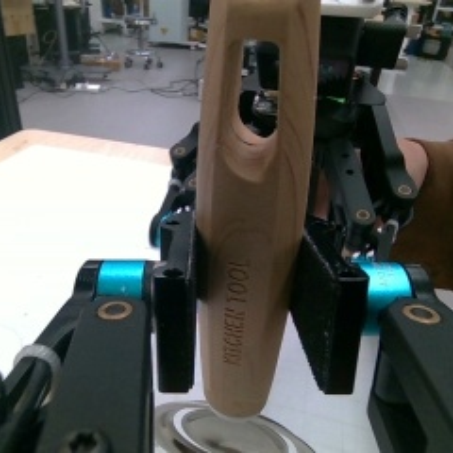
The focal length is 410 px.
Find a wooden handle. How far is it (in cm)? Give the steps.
Pixel: (251, 178)
Edge pixels: (197, 202), (305, 211)
Apparent size = √((305 - 197)² + (211 - 202)²) = 108 px
Actual size ≈ 2.3 cm
Depth = focal length × actual size / apparent size = 410 × 2.3 / 108 = 8.7 cm
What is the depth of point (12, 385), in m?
0.059
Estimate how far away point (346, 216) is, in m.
0.180
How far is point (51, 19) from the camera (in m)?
3.372
